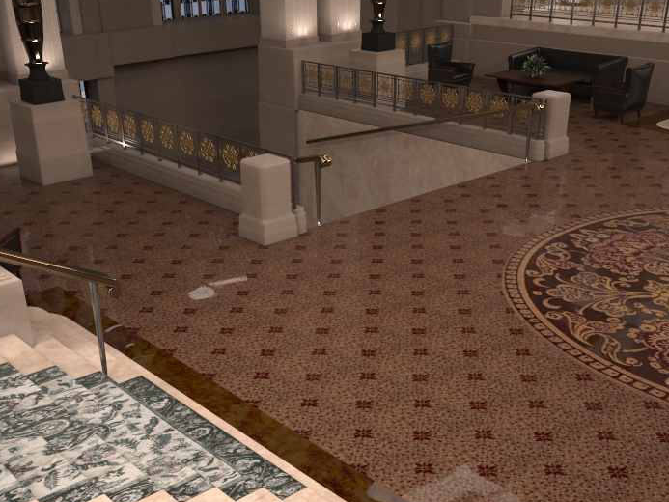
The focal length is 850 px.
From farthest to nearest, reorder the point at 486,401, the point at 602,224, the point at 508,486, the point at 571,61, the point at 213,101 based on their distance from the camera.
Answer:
1. the point at 213,101
2. the point at 571,61
3. the point at 602,224
4. the point at 486,401
5. the point at 508,486

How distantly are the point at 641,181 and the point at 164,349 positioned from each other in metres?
6.85

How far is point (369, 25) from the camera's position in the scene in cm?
2050

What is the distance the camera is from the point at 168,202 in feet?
33.7

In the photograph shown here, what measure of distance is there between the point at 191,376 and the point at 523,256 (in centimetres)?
380

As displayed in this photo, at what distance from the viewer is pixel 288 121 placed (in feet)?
50.4

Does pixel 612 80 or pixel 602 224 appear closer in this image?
pixel 602 224

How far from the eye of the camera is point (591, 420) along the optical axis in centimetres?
560

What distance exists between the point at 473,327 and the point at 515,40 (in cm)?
1148

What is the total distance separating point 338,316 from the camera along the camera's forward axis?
7.19m

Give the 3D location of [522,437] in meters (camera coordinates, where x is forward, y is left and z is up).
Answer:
(5.40, -1.22, -1.20)

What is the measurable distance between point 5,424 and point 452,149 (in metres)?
9.47

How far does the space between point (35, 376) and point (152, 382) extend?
2.72ft

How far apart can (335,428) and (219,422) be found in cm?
78

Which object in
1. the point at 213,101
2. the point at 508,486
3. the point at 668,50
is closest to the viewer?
the point at 508,486

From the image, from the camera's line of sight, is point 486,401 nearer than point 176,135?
Yes

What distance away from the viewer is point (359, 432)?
5.47 meters

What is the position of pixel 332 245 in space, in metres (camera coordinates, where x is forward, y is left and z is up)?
(8.80, 0.02, 0.05)

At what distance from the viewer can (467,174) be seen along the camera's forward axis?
41.6 ft

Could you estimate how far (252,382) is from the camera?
6112mm

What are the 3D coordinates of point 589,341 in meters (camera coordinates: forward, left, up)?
(6.72, -2.01, -0.71)

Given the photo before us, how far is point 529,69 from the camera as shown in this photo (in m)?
15.1

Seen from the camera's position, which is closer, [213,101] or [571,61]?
[571,61]
